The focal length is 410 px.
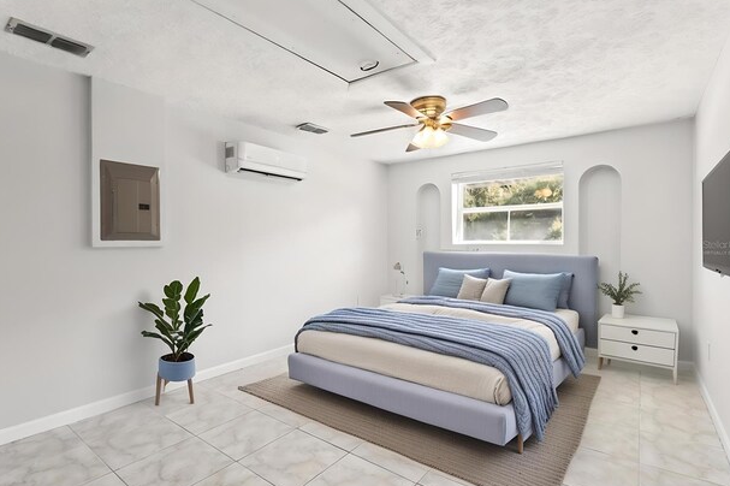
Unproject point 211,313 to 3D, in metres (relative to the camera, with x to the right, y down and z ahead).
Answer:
(-1.47, 0.67, 3.91)

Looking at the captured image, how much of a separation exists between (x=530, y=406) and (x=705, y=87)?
9.14 feet

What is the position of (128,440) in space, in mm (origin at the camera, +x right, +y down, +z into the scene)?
(-1558, 1301, 2680)

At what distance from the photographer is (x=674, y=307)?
13.4ft

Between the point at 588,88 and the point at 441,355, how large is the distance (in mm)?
2336

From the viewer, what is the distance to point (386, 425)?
286cm

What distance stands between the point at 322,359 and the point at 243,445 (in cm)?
97

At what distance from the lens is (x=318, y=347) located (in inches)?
136

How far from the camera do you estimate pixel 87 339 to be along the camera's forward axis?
3068mm

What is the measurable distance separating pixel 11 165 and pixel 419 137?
2.88m

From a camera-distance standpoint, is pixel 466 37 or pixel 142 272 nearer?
pixel 466 37

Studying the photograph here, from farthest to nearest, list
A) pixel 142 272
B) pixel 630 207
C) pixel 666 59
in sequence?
pixel 630 207 → pixel 142 272 → pixel 666 59

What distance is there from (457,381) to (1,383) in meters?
2.97

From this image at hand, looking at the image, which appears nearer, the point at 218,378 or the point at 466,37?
the point at 466,37

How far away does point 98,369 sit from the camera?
3120 millimetres

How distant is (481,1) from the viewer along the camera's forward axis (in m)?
2.06

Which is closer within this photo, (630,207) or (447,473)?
(447,473)

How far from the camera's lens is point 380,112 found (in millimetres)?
3772

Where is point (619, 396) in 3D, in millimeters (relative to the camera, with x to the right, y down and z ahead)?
(2086, 1256, 3372)

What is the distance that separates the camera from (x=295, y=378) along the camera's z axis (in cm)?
352

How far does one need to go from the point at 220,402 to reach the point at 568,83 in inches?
144

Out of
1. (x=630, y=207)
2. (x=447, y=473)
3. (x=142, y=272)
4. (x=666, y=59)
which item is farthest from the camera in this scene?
(x=630, y=207)

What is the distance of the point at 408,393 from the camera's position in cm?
276
